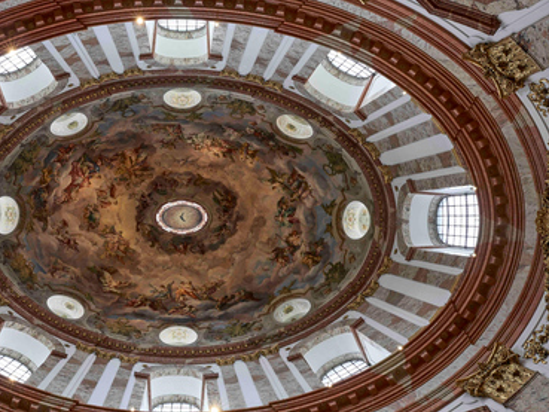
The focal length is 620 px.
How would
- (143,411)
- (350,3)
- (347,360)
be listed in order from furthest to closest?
(347,360)
(143,411)
(350,3)

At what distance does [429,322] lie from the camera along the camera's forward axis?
19.0 meters

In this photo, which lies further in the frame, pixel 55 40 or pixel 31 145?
pixel 31 145

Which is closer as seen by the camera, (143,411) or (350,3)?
(350,3)

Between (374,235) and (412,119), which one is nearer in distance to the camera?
(412,119)

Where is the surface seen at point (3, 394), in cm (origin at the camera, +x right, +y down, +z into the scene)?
(-786, 551, 1693)

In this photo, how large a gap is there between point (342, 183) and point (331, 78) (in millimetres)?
5383

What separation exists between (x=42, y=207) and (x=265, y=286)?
9.95 m

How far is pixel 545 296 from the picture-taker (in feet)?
52.1

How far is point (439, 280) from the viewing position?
20967 mm

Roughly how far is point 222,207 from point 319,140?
5686 mm

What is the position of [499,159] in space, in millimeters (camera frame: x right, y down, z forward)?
(5641, -1164, 16828)

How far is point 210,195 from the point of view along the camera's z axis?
27306mm

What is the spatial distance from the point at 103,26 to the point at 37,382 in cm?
1205

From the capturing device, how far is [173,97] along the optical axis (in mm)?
23288

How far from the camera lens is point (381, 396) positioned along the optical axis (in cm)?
1825

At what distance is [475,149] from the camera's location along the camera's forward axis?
1705cm

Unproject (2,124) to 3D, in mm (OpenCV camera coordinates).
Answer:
(-9325, -2814, 20127)

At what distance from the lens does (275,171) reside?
26263 mm

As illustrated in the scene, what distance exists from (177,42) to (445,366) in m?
12.5

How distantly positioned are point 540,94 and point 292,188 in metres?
13.0

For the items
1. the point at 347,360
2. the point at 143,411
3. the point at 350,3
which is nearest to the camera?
the point at 350,3

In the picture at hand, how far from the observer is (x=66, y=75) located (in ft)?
63.3
